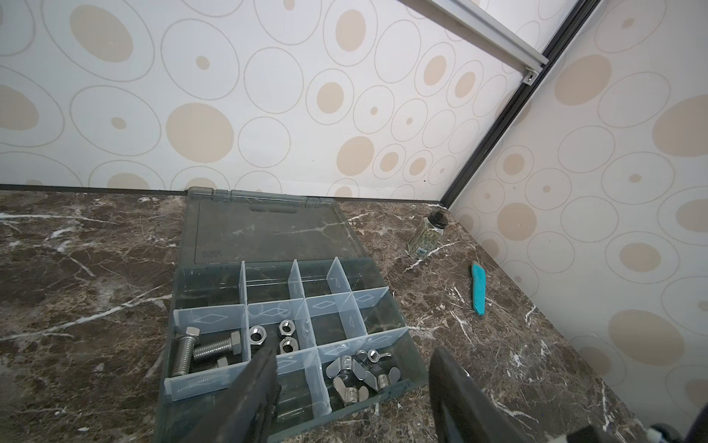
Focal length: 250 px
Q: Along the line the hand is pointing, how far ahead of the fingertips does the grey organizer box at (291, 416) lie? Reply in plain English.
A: The grey organizer box at (291, 416) lies ahead of the gripper tips, along the gripper axis, by 99 mm.
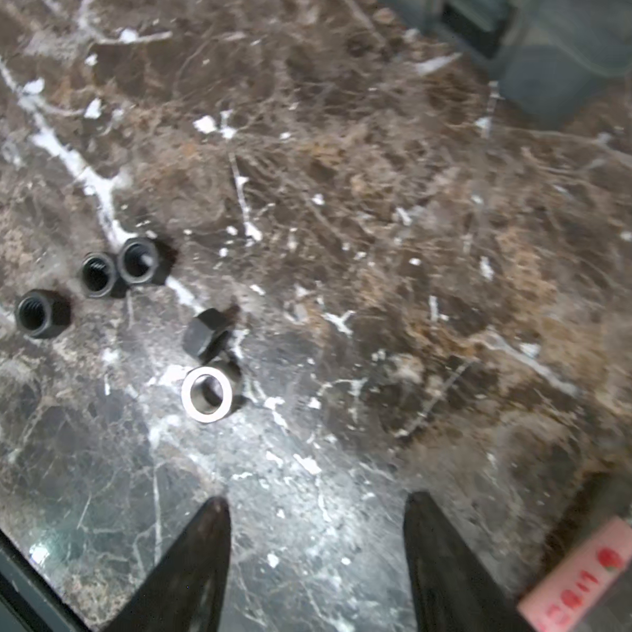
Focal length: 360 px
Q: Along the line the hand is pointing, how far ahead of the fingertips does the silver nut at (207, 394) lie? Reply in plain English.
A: The silver nut at (207, 394) lies ahead of the gripper tips, along the gripper axis, by 70 mm.
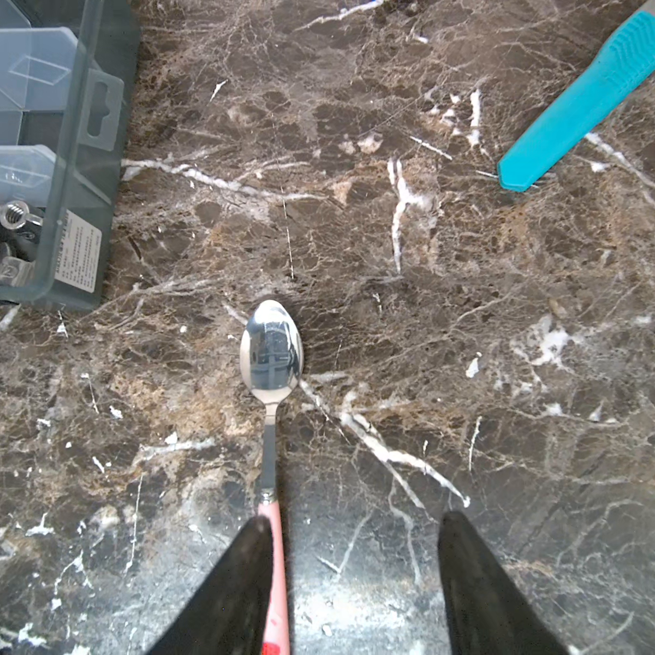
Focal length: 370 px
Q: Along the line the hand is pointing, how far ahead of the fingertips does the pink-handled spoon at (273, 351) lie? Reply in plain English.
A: The pink-handled spoon at (273, 351) lies ahead of the gripper tips, along the gripper axis, by 107 mm.
